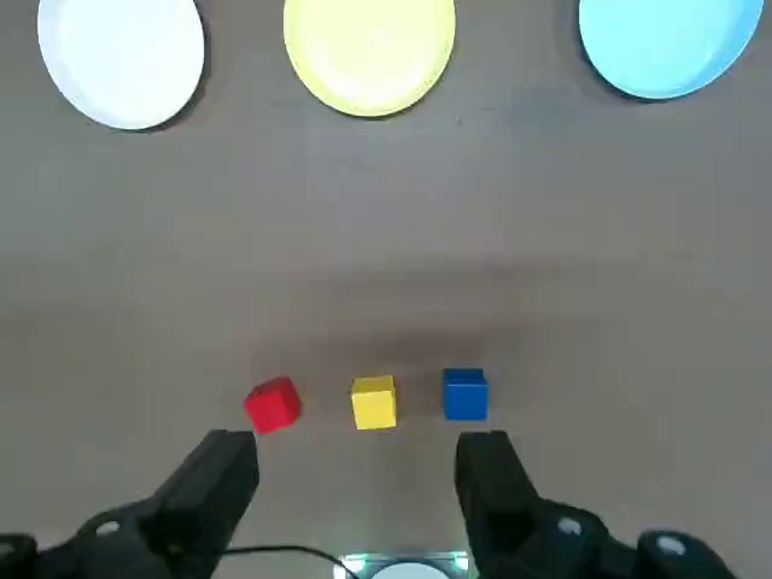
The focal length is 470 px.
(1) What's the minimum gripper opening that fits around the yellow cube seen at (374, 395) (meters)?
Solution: 0.053 m
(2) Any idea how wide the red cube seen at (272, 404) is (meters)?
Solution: 0.063 m
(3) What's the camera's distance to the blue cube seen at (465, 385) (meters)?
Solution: 0.553 m
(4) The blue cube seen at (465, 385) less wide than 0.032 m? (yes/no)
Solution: no
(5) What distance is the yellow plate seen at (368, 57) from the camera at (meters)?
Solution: 0.514 m
